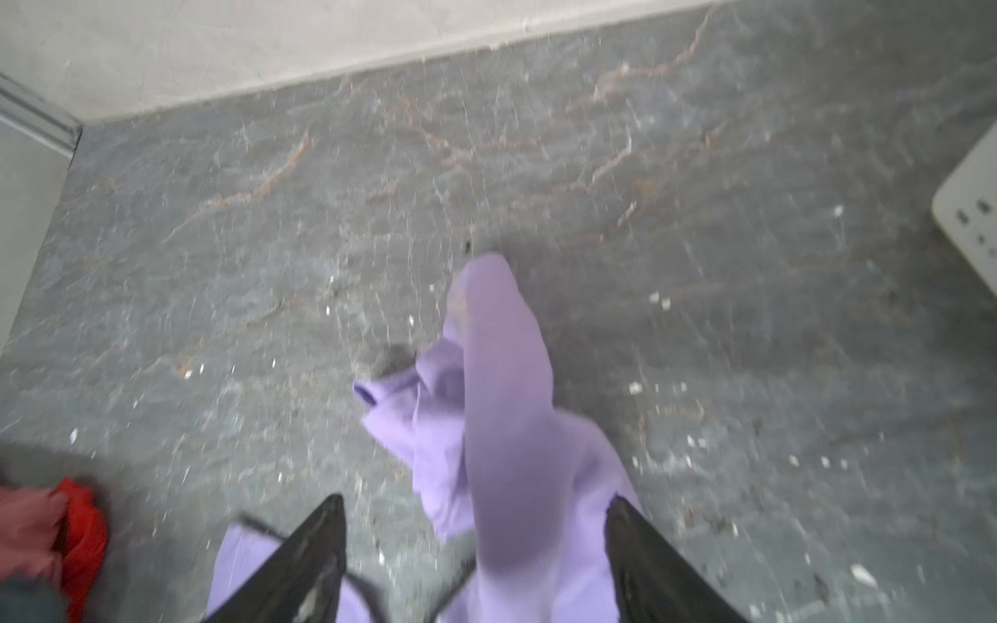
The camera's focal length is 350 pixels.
If the gripper is at the image centre, which way, left or right, must it move in the image to reach the lavender cloth at (247,548)?
A. left
B. right
A
Which way, right or left, should the red cloth at (84,541) be pushed, as seen from the camera, to bring it to the middle of the picture?
A. right
B. left
A
